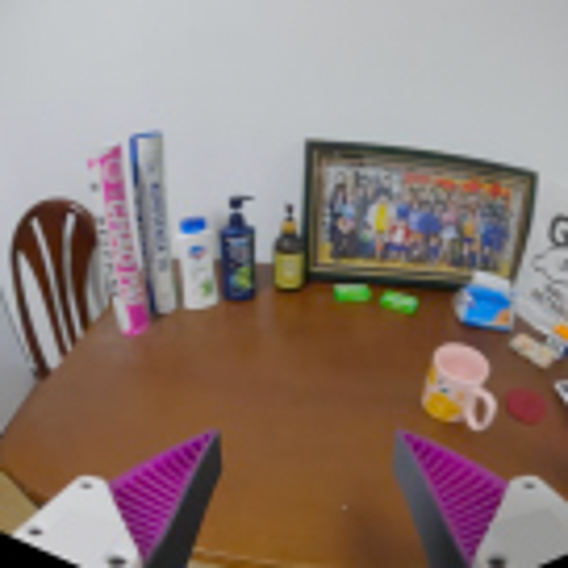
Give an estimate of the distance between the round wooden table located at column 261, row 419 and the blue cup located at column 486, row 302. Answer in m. 0.577 meters
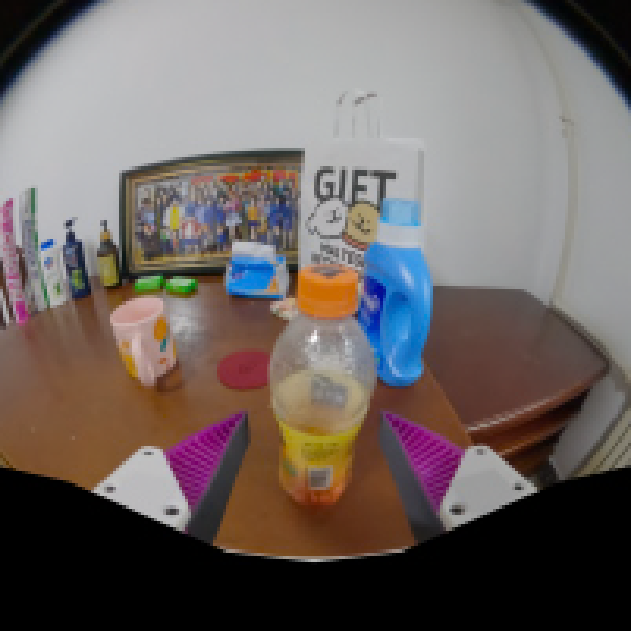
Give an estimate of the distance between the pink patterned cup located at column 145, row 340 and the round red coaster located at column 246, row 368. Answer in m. 0.155 meters
